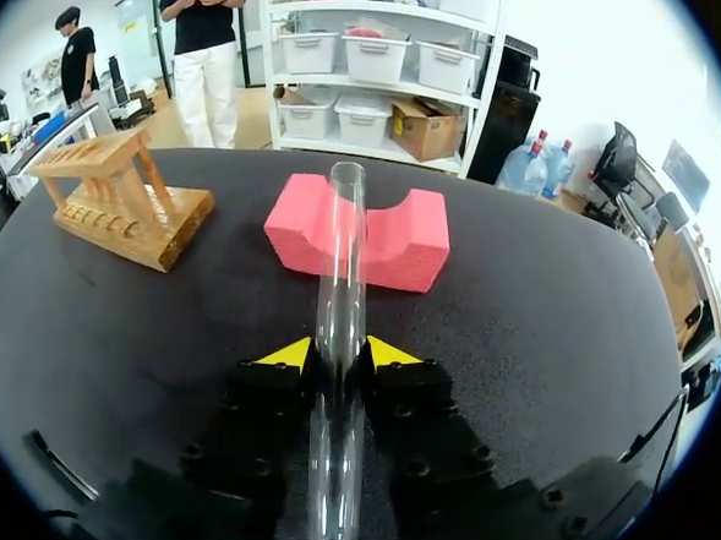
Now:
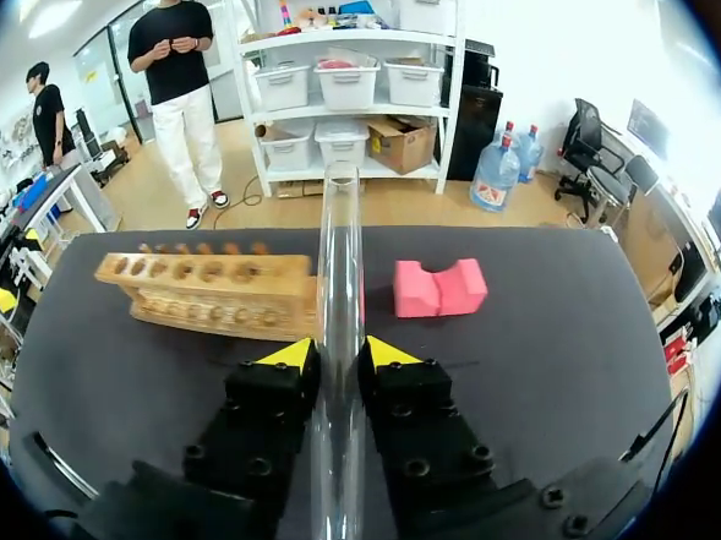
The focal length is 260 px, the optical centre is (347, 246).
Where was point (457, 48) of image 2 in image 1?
[496, 38]
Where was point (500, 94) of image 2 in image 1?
[537, 98]
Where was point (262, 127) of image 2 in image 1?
[281, 88]
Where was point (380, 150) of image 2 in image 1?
[401, 132]
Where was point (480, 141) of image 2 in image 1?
[510, 144]
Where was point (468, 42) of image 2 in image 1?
[511, 39]
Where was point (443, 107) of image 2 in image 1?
[475, 97]
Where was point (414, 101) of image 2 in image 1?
[444, 85]
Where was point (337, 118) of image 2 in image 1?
[361, 91]
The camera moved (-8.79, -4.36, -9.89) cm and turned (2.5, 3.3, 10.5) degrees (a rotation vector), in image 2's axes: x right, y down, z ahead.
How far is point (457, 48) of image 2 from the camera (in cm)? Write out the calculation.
Same point in image 1: (496, 38)
Lens distortion: too large to triangulate
Depth: about 91.2 cm
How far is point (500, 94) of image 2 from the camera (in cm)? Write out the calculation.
Same point in image 1: (537, 98)
Lens distortion: too large to triangulate
Depth: about 119.2 cm
